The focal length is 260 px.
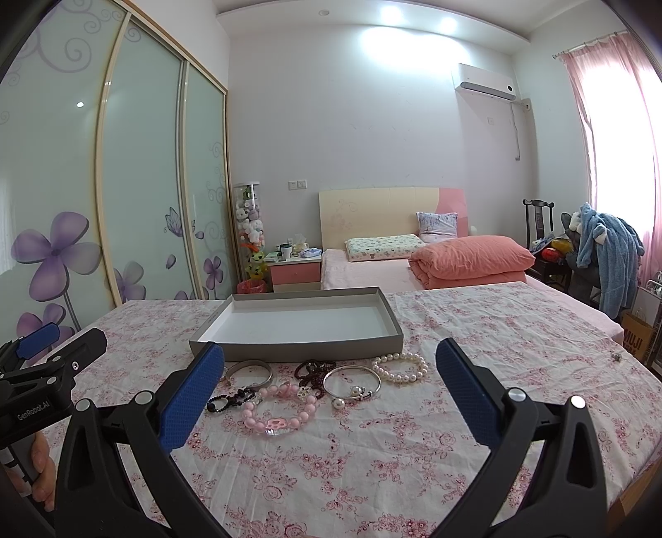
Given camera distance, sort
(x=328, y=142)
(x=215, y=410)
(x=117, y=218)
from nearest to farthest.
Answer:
(x=215, y=410) → (x=117, y=218) → (x=328, y=142)

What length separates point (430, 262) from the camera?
127.5cm

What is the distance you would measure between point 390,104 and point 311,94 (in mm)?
791

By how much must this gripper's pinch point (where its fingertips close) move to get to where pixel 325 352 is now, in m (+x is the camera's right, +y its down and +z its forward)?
(-0.009, 0.078, 0.208)

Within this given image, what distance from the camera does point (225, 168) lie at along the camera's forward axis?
7.217 feet

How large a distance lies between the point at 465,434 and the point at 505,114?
3.336 metres

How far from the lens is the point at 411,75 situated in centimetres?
200.4

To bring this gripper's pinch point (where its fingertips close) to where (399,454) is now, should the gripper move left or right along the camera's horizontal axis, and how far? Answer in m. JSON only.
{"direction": "right", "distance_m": 0.062}

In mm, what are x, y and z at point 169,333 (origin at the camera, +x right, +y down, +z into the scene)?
(-324, 130, 429)

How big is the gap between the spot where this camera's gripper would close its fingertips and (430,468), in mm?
167

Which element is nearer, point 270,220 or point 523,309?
point 523,309

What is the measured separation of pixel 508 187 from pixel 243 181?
2880 mm

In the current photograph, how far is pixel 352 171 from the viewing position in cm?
228.6

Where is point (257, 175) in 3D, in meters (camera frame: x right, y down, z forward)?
(-0.703, -0.901, 2.289)

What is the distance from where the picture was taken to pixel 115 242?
88.3 cm

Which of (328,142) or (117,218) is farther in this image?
(328,142)

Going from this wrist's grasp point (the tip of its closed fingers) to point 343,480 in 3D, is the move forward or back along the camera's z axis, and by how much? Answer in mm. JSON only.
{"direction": "forward", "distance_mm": 34}

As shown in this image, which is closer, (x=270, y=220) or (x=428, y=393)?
(x=428, y=393)

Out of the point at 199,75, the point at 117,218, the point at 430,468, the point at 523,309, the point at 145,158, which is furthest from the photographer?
the point at 199,75

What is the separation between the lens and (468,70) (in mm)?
1813

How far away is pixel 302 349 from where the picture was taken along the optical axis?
13.23 inches

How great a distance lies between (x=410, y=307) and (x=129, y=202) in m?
1.357

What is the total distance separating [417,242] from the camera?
2.039 meters

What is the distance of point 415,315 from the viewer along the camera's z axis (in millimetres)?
460

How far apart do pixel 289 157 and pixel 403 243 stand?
1.326 meters

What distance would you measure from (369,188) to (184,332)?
2140mm

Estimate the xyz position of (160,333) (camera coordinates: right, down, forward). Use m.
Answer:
(-0.348, 0.132, 0.426)
